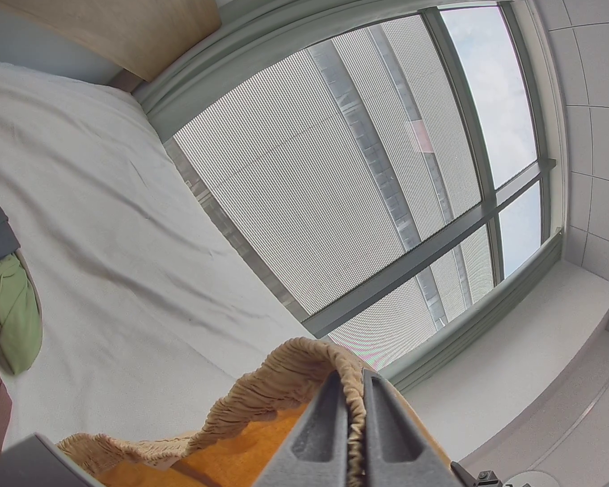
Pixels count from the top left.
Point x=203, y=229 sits 903 millimeters from the camera.
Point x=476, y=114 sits 1169 millimeters from the camera.
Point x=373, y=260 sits 1475 millimeters from the camera.
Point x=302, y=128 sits 1120 millimeters from the camera.
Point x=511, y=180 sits 1435 millimeters from the camera.
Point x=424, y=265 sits 1393 millimeters from the camera.
